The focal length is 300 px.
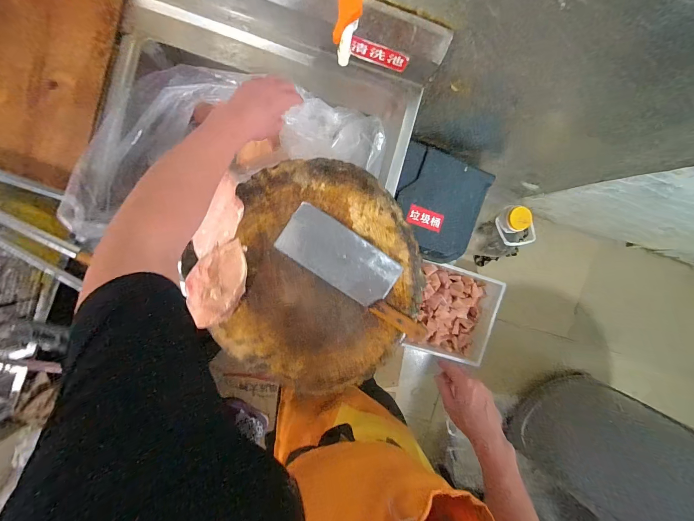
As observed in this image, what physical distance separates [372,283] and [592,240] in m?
1.30

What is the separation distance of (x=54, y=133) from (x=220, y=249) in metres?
0.40

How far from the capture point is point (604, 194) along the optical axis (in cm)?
102.4

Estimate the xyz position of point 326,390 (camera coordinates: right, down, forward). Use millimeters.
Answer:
(-40, 249, 576)

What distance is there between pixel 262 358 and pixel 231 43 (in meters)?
0.62

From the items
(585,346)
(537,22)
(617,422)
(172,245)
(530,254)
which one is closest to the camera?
(172,245)

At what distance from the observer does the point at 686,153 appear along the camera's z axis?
0.69 meters

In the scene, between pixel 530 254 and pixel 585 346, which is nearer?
pixel 585 346

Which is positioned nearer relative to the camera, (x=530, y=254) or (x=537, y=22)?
(x=537, y=22)

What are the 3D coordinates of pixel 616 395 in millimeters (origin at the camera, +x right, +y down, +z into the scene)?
(954, 480, 1064)

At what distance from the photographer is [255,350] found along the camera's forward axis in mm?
556

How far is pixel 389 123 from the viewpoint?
68.1cm

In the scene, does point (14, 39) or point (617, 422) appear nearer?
point (14, 39)

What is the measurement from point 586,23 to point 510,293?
4.828 feet

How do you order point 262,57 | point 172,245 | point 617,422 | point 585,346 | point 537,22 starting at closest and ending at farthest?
point 172,245
point 537,22
point 262,57
point 617,422
point 585,346

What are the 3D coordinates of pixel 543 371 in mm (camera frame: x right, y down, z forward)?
(822, 465, 1256)

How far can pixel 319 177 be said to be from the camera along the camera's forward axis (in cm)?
55.8

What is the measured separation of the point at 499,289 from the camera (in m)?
1.29

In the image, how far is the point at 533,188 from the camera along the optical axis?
1.14 meters

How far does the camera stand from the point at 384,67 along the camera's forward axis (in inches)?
24.44

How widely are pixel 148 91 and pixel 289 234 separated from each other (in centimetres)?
41.9

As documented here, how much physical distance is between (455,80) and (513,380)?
1.22 meters

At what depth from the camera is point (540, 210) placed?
1.40 meters
